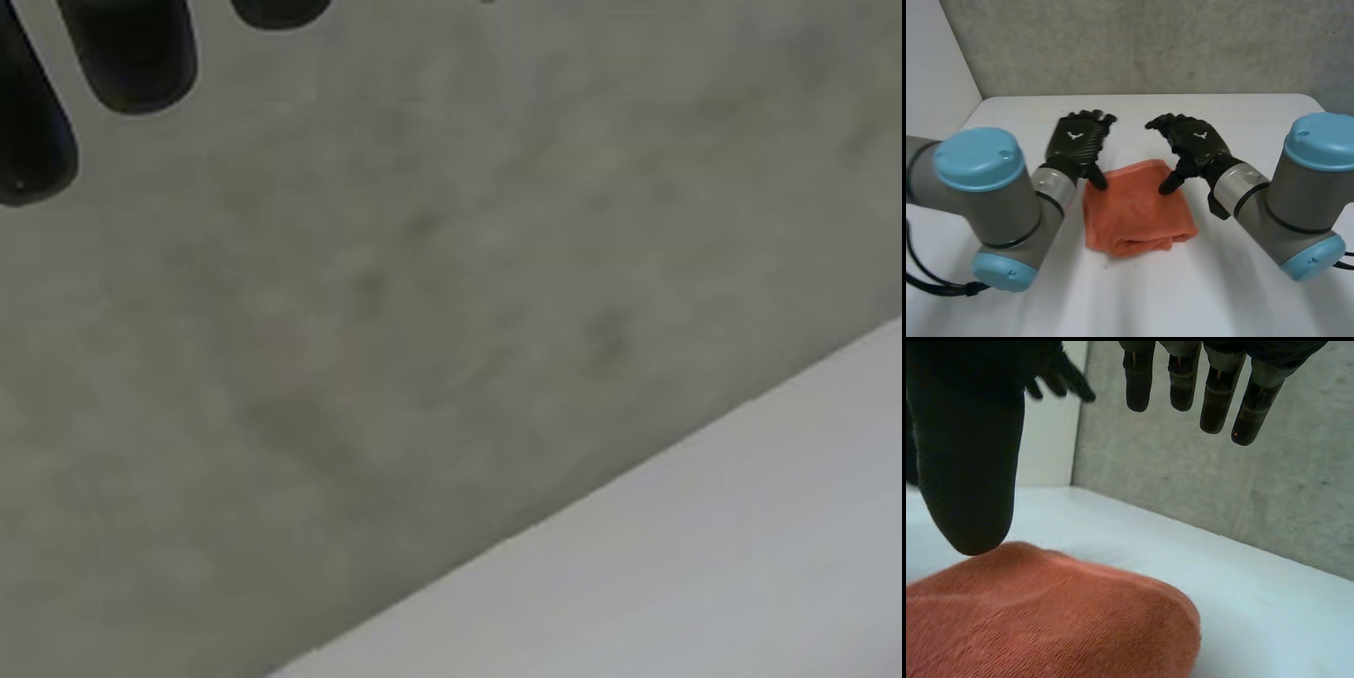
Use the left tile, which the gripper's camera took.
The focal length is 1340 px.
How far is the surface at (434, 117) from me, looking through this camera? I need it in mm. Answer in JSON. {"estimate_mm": 699}
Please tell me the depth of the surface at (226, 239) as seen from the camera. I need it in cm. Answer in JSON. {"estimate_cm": 65.9}
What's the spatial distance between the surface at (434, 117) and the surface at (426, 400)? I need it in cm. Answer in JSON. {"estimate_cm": 14.4}
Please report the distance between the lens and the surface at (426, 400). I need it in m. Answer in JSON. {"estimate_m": 0.693}
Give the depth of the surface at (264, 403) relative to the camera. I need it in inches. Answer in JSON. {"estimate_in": 26.1}
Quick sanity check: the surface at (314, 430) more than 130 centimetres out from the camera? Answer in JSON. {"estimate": false}
